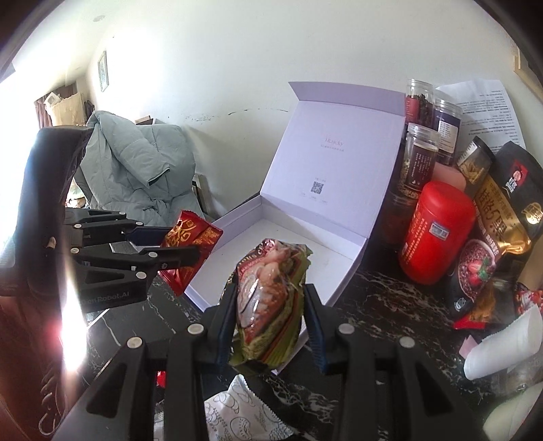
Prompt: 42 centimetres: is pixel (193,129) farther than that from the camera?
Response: Yep

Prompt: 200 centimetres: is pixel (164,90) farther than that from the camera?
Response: Nope

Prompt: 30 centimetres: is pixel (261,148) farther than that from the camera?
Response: Yep

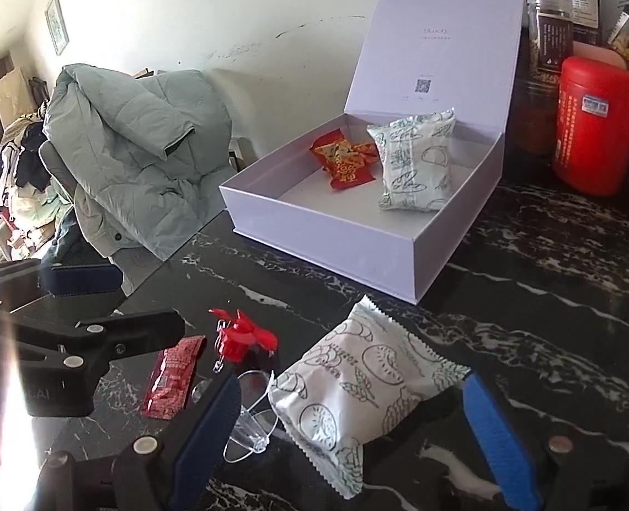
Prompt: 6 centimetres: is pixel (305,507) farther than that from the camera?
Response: Yep

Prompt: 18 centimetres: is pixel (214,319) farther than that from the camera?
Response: Yep

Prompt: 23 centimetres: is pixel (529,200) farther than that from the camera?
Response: Yep

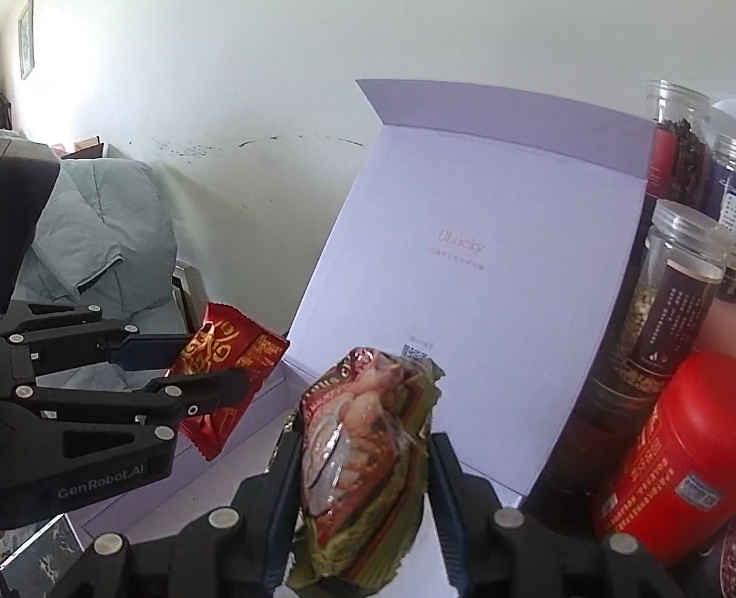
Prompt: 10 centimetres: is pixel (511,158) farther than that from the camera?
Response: Yep

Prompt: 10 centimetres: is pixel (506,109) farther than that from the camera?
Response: Yep

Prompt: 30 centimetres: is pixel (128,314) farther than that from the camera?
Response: Yep

